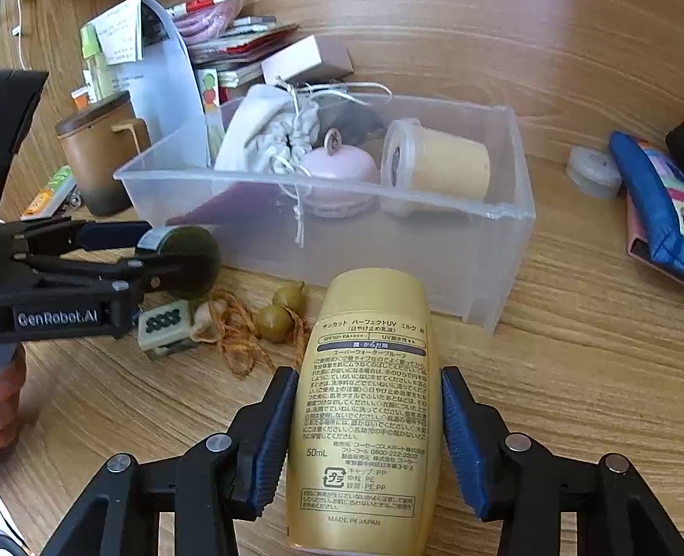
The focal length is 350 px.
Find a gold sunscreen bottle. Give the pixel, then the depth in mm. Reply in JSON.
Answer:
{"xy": [364, 406], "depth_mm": 90}

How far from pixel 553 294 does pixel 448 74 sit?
26.2 centimetres

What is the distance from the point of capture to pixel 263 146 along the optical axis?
25.3 cm

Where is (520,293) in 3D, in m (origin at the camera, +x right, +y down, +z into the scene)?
(0.108, 0.009, 0.191)

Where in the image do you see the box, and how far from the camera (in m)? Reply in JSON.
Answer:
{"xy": [483, 254], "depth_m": 0.143}

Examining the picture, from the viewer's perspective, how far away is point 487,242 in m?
0.137

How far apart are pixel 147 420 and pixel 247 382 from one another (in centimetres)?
5.9

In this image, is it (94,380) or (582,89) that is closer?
(94,380)

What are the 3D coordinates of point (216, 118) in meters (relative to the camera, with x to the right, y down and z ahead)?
(-0.117, -0.147, 0.281)

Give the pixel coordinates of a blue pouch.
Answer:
[674,221]

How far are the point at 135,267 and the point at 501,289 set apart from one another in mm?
167

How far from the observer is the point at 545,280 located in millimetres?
197

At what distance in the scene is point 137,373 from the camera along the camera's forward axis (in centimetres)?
16.9

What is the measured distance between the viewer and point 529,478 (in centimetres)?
5.7

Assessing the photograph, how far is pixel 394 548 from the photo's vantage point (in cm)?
6.7

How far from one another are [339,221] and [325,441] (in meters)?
0.104

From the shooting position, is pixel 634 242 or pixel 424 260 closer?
pixel 424 260

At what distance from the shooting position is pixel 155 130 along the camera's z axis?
356 mm

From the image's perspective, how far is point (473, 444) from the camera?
7.2cm

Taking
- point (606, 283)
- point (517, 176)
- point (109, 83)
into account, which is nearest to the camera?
point (517, 176)
